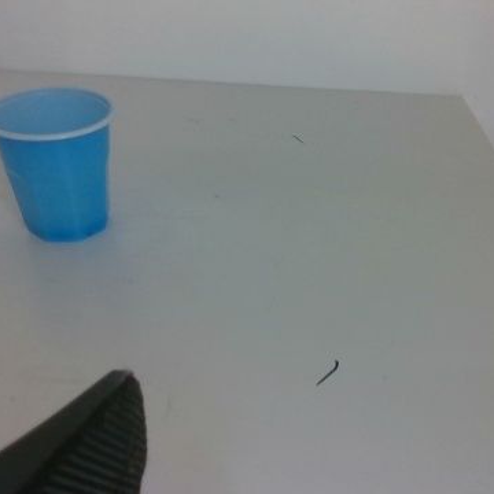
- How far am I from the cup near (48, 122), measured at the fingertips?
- Approximately 12.6 inches
